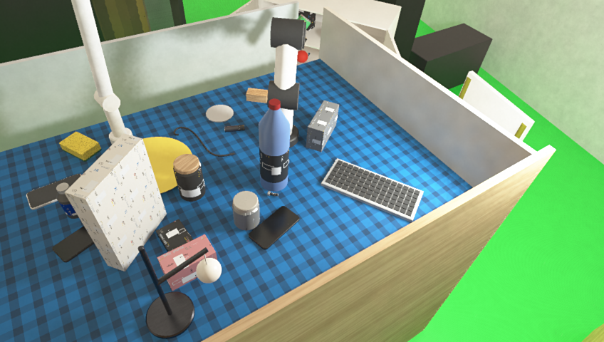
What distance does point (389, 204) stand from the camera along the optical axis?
3.899 ft

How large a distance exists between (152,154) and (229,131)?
0.270 m

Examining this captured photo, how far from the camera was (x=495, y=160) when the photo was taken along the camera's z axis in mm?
1168

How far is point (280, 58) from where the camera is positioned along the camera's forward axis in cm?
117.7

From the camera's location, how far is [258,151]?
4.389 feet

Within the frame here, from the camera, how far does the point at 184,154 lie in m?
1.116

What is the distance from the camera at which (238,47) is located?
1772mm

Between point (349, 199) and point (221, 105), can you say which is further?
point (221, 105)

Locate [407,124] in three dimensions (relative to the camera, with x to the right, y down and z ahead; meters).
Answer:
(0.391, -0.172, 1.437)

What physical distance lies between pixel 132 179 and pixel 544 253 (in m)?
2.279

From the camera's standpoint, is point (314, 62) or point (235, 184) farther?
point (314, 62)

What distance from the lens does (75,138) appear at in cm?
127.9

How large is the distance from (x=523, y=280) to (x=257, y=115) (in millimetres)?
1715

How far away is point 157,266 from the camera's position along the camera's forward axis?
1.020 meters

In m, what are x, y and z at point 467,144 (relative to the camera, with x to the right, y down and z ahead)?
(0.526, -0.083, 1.236)

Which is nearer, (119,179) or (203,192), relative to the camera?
(119,179)

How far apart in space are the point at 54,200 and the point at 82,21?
51.6cm
